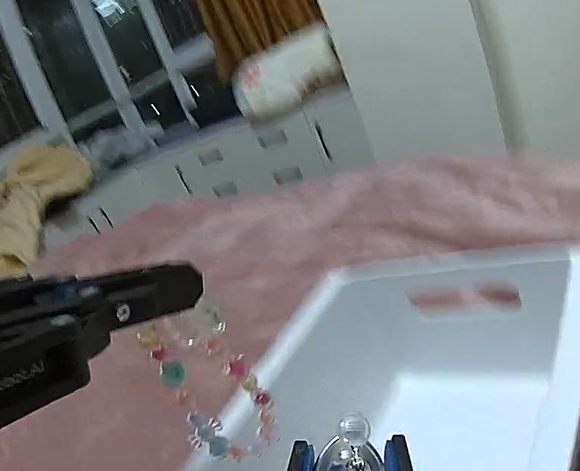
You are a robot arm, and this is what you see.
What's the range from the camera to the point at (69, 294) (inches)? ~5 in
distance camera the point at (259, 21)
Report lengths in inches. ~82 in
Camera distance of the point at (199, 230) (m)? ~0.86 m
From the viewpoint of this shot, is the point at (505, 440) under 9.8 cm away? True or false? false
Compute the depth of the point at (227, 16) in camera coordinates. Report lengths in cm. ~218 cm
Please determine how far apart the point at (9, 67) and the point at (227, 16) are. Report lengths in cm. ~141 cm
